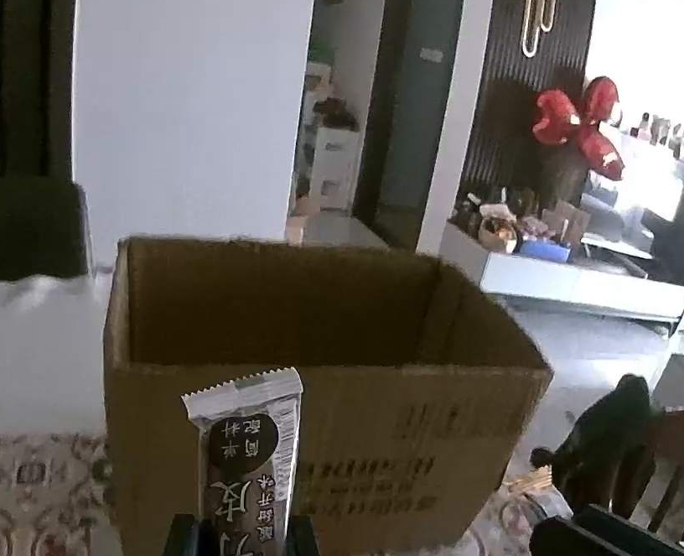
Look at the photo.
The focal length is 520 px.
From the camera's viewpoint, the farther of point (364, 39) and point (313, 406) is point (364, 39).
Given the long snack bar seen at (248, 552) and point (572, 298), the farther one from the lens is point (572, 298).
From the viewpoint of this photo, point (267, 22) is 1.24 metres away.
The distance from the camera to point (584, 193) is 2.70 metres.
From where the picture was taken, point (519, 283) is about 2.41 metres away.
